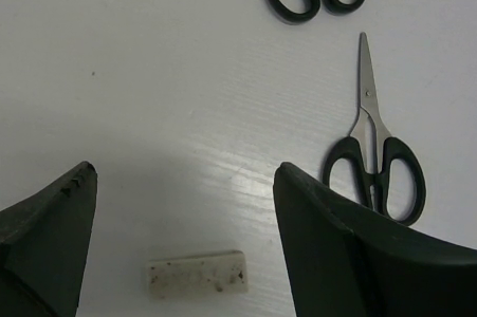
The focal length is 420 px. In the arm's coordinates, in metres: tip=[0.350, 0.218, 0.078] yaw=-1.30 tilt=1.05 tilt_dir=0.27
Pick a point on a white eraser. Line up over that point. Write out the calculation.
White eraser: pixel (197, 272)
Where the gripper would land: (187, 183)
Offset right in the image ≈ 0.006 m
Offset up in the image ≈ -0.047 m
Image right, in the arm's axes = (cos(yaw), sin(yaw)) = (cos(-1.30), sin(-1.30)) = (0.267, -0.964)
Image up, in the arm's axes = (-sin(yaw), cos(yaw)) = (0.964, 0.267)
Move = offset right × image right + offset up × image up = 0.006 × (0.267, -0.964) + (-0.047) × (0.964, 0.267) = (-0.044, -0.018) m
Target = tip + move = (0.350, 0.218) + (-0.044, -0.018) = (0.306, 0.200) m
Length of the move = √((-0.044)² + (-0.018)²) = 0.048 m
Lined up to begin with (within 0.02 m)? 0.048 ≥ 0.02, so no
